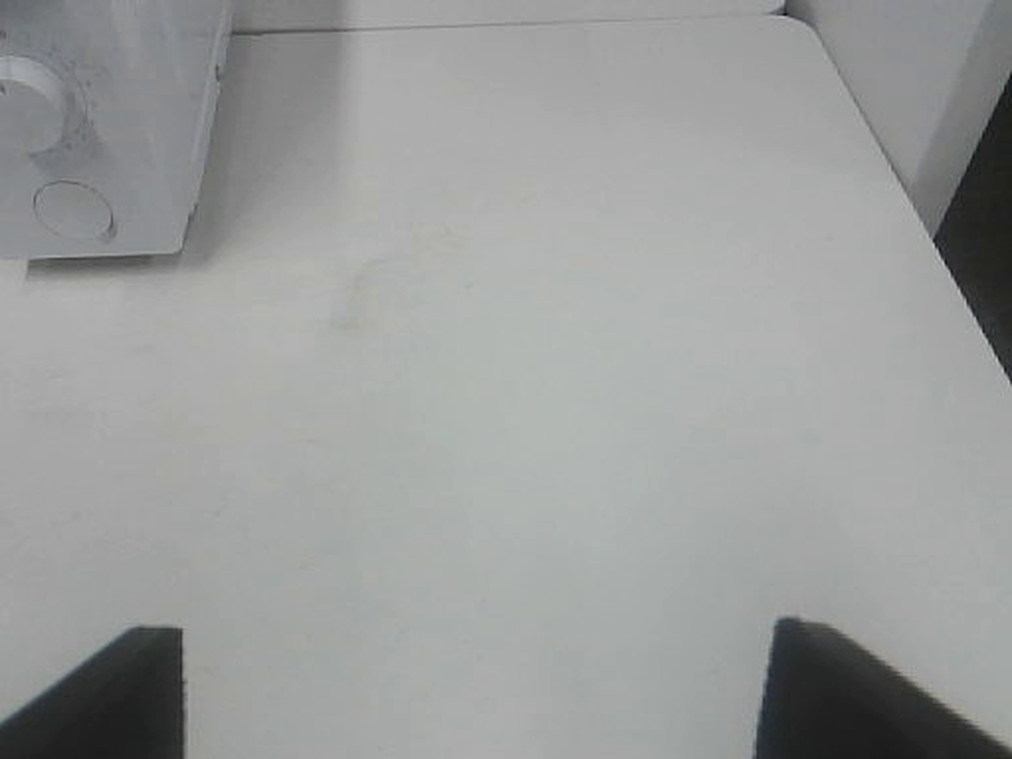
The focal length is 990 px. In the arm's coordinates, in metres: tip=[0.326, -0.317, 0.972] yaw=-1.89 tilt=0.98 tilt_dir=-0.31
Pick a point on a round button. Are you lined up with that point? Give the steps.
Round button: at (22, 104)
Where the gripper would land if lowered vertically: below the image
Offset right in the image: about -0.186 m
Offset up in the image: about 0.315 m
Image right, in the arm's axes = (cos(yaw), sin(yaw)) = (cos(-1.89), sin(-1.89)) = (-0.314, -0.949)
Image up, in the arm's axes = (-sin(yaw), cos(yaw)) = (0.949, -0.314)
Move = offset right * image right + offset up * image up = -0.186 * (-0.314, -0.949) + 0.315 * (0.949, -0.314) = (0.357, 0.078) m
Goal = tip + move = (0.326, -0.317) + (0.357, 0.078) = (0.683, -0.239) m
Length of the move = sqrt(0.357^2 + 0.078^2) = 0.365 m
Lined up (within 0.02 m)? 0.365 >= 0.02, so no
